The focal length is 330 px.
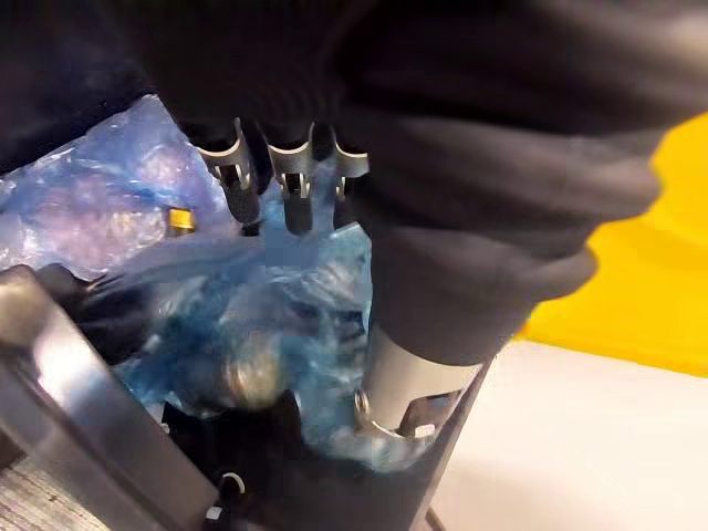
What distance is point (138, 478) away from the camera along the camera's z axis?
121 mm

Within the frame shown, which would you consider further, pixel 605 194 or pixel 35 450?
pixel 35 450

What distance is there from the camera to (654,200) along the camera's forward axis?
0.071 metres

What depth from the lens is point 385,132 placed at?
0.198 feet

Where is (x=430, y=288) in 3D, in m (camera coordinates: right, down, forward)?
(0.016, 0.003, 0.077)

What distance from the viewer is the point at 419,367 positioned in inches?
3.72

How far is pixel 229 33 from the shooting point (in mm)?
56

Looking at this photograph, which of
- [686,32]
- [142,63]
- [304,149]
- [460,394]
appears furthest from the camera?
[304,149]

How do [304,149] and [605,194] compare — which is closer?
[605,194]

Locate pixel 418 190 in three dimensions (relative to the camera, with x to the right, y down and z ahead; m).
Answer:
(0.011, -0.017, 0.067)

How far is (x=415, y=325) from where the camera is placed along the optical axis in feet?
0.282

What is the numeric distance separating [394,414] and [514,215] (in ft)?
0.263

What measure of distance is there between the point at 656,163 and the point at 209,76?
25.2 cm

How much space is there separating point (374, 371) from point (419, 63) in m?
0.088

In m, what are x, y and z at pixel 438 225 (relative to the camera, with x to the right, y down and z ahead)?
(0.016, -0.011, 0.072)

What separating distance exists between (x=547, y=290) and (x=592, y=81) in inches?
1.74

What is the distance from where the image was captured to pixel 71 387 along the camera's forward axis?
0.376 ft

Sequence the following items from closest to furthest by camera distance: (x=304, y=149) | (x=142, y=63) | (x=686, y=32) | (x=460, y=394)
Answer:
(x=686, y=32) → (x=142, y=63) → (x=460, y=394) → (x=304, y=149)

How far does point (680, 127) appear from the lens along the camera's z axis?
0.188 metres

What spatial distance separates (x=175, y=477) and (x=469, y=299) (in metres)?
0.134

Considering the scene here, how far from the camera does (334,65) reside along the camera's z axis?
0.182 ft

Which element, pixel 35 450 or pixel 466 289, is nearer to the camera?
pixel 466 289
